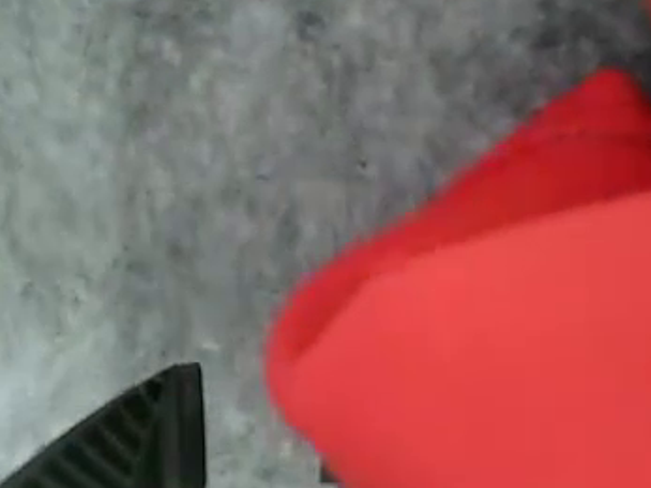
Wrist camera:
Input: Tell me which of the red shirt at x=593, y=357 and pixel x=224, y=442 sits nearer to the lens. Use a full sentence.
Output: In the depth comparison of the red shirt at x=593, y=357 and pixel x=224, y=442, the closer one is the red shirt at x=593, y=357.
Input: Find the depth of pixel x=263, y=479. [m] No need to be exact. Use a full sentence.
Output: Pixel x=263, y=479 lies at roughly 0.14 meters from the camera.
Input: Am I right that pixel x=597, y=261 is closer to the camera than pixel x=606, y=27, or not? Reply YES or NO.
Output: YES
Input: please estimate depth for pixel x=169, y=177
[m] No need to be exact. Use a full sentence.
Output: By my estimate, pixel x=169, y=177 is 0.13 meters from the camera.
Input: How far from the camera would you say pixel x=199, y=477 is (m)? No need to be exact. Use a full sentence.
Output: The range from the camera to pixel x=199, y=477 is 0.12 meters.
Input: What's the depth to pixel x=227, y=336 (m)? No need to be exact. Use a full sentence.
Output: The camera is separated from pixel x=227, y=336 by 0.14 meters.
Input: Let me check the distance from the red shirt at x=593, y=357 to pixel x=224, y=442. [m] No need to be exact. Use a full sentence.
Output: The direct distance between the red shirt at x=593, y=357 and pixel x=224, y=442 works out to 0.09 meters.
